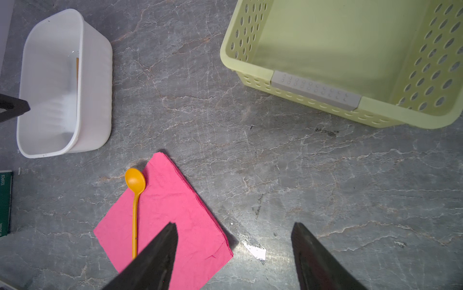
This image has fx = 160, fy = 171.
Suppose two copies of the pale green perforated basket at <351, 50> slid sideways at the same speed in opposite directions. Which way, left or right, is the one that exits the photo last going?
left
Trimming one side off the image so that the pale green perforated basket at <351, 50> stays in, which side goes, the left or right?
left
